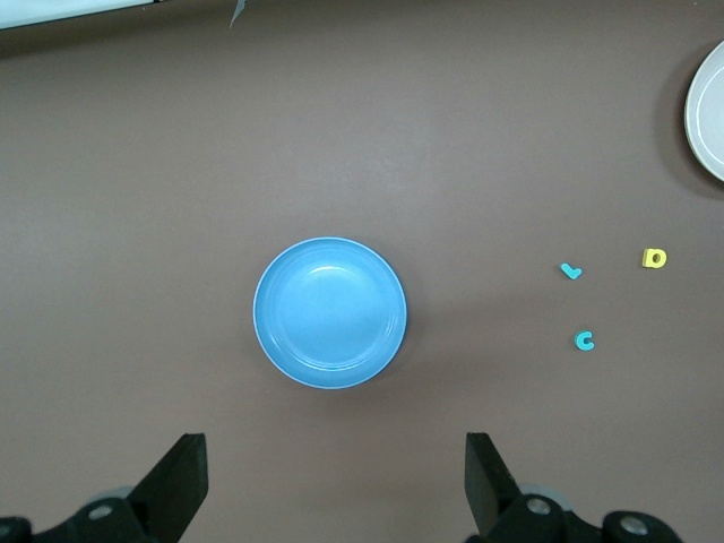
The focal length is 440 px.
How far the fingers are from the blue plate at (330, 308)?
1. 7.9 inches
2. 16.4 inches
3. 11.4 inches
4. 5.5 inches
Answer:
2.
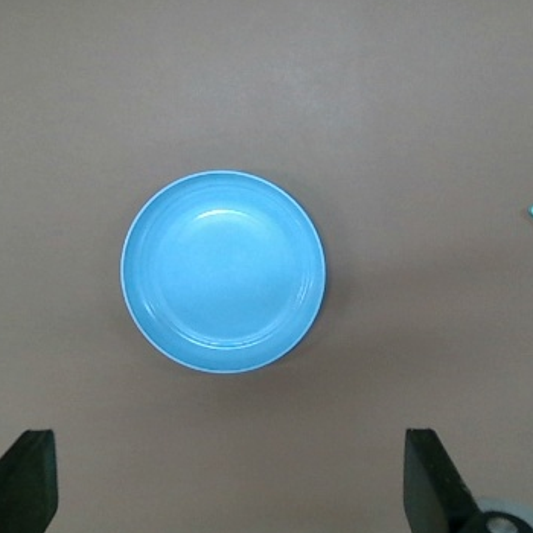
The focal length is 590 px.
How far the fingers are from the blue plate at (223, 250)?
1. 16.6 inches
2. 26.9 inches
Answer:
1.
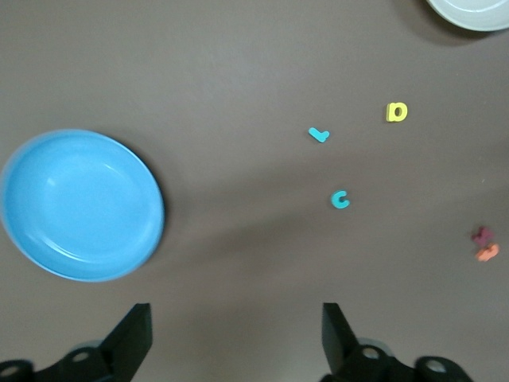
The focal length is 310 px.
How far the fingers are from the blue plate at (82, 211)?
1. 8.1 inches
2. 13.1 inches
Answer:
2.
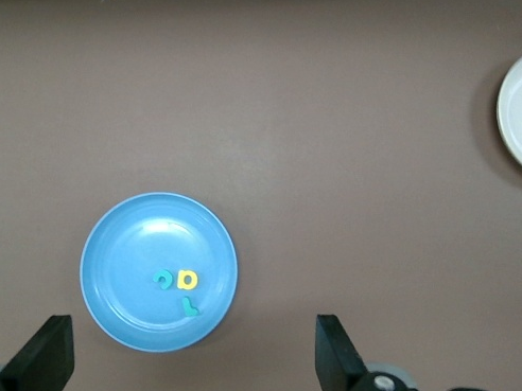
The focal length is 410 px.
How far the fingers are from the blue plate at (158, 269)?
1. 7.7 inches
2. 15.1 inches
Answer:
2.
